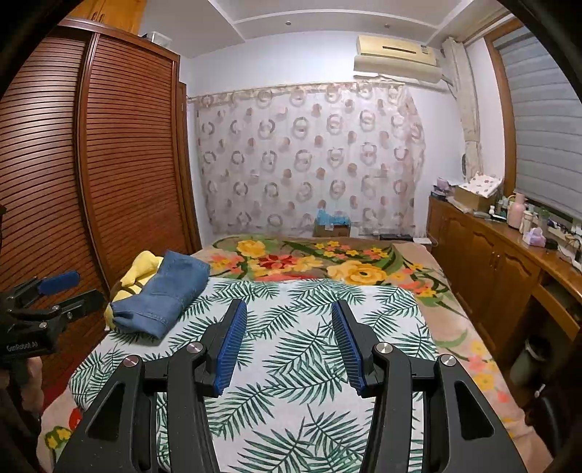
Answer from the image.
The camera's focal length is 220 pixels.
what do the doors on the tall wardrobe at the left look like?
they have horizontal slats, like louvers, in a reddish-brown wood.
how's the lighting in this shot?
bright and fairly even
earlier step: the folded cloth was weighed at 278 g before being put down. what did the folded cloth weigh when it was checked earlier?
278 g
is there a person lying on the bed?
no, nobody is lying on the bed.
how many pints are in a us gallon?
there are 8 us pints in a us gallon.
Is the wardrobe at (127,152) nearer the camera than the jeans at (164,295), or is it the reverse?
The jeans
